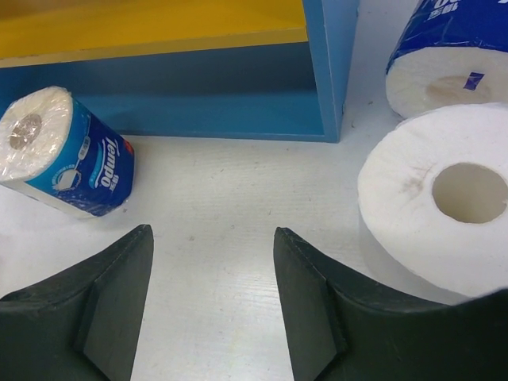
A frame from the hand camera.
[request] how far do the fingers have to go forward to get to the blue-wrapped roll at x=475, y=55
[reply] The blue-wrapped roll at x=475, y=55 is 123mm ahead.
[request] Give the horizontal offset in the image from the fingertips to the blue-wrapped roll at x=475, y=55.
[reply] Estimate: 167mm to the right.
